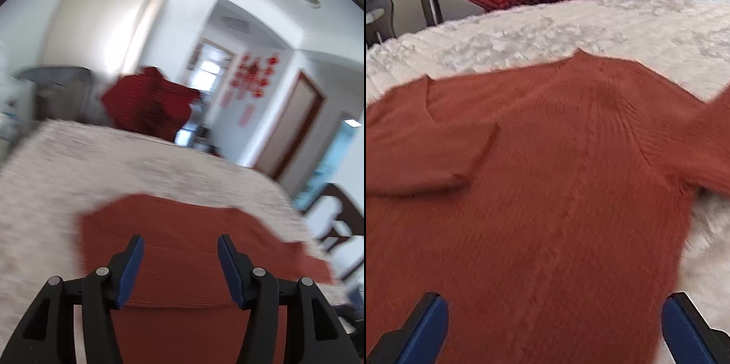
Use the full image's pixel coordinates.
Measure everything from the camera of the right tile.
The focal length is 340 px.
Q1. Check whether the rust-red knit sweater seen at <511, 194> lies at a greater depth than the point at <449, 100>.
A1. no

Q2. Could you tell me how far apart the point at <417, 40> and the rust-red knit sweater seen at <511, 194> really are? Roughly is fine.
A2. 53 centimetres

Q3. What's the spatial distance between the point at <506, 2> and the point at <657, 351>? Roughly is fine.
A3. 84 centimetres

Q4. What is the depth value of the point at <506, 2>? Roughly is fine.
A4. 76 centimetres

